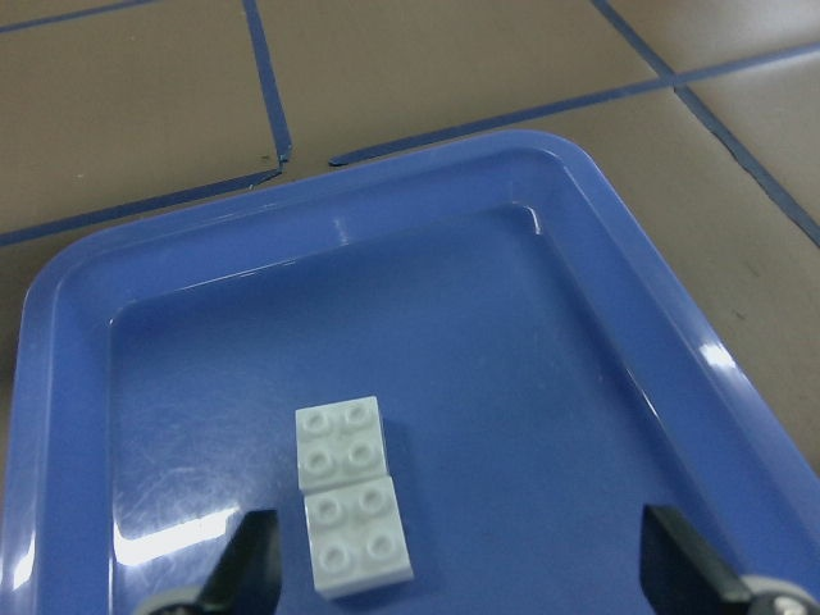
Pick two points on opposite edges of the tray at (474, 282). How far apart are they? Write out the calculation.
Real size ~ 27.9 cm
Edge pixels: (17, 374), (741, 371)
Size in the image = sqrt((741 - 17)**2 + (374 - 371)**2) = 724 px
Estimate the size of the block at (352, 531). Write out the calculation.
Real size ~ 3.4 cm
Edge pixels: (343, 488), (366, 589)
Size in the image = sqrt((366 - 343)**2 + (589 - 488)**2) = 104 px
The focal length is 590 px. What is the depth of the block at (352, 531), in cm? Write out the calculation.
Depth = focal length * real size / size in the image = 590 * 3.4 / 104 = 19.3 cm
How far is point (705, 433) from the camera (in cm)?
22.0
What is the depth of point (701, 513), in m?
0.215
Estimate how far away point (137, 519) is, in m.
0.229
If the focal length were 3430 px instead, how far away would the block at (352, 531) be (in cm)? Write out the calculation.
Depth = focal length * real size / size in the image = 3430 * 3.4 / 104 = 112.1 cm
